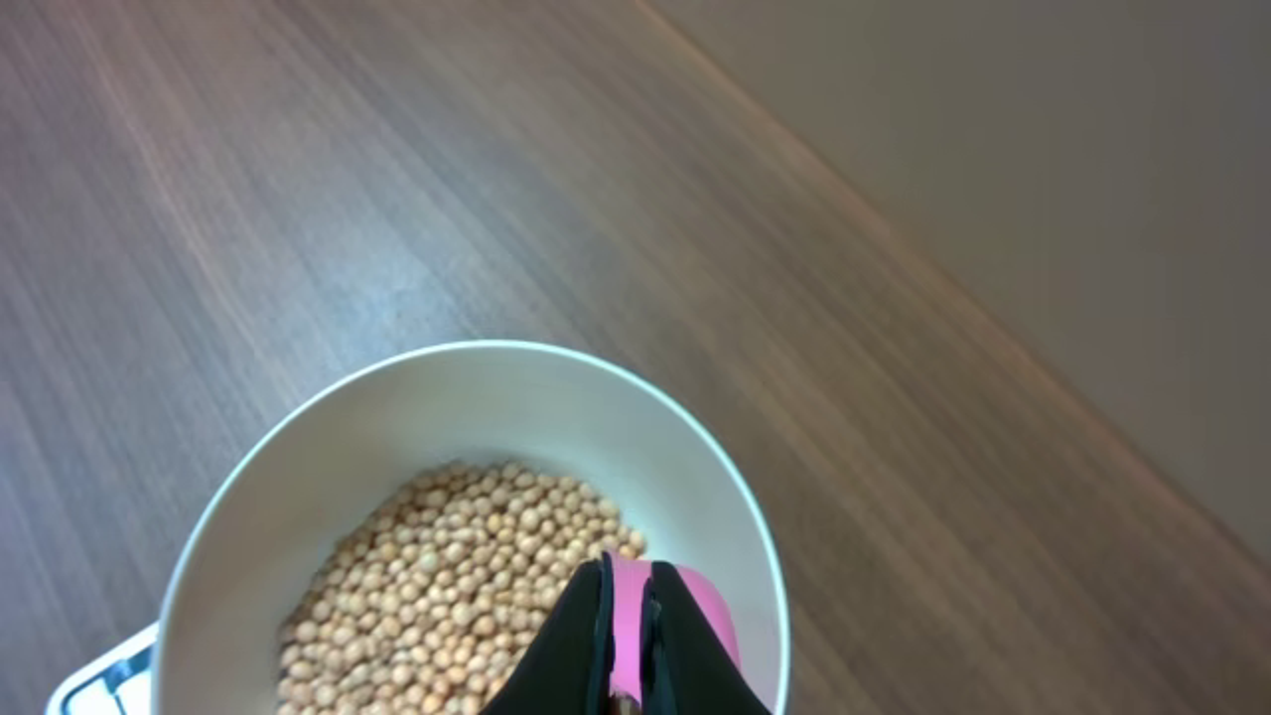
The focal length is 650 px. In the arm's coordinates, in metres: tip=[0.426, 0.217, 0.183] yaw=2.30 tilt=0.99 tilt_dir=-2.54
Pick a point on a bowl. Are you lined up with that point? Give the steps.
Bowl: pixel (487, 400)
Where the gripper would land, going straight down: (533, 689)
Offset right in the image ≈ -0.030 m
Offset up in the image ≈ 0.087 m
Image right, in the arm's axes = (cos(yaw), sin(yaw)) = (cos(2.30), sin(2.30)) = (-0.666, 0.746)
Image up, in the arm's axes = (-sin(yaw), cos(yaw)) = (-0.746, -0.666)
Move = offset right · image right + offset up · image up = -0.030 · (-0.666, 0.746) + 0.087 · (-0.746, -0.666) = (-0.045, -0.080) m
Target = tip + move = (0.426, 0.217) + (-0.045, -0.080) = (0.381, 0.137) m
Distance to move = √((-0.045)² + (-0.080)²) = 0.092 m
Lined up (within 0.02 m)? 0.092 ≥ 0.02, so no
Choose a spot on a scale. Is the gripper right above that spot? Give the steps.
Scale: pixel (108, 686)
Where the gripper would land, going straight down: (533, 689)
Offset right in the image ≈ -0.149 m
Offset up in the image ≈ -0.005 m
Image right, in the arm's axes = (cos(yaw), sin(yaw)) = (cos(2.30), sin(2.30)) = (-0.666, 0.746)
Image up, in the arm's axes = (-sin(yaw), cos(yaw)) = (-0.746, -0.666)
Move = offset right · image right + offset up · image up = -0.149 · (-0.666, 0.746) + (-0.005) · (-0.746, -0.666) = (0.103, -0.108) m
Target = tip + move = (0.426, 0.217) + (0.103, -0.108) = (0.529, 0.109) m
Distance to move = √(0.103² + (-0.108)²) = 0.149 m
Lined up (within 0.02 m)? 0.149 ≥ 0.02, so no
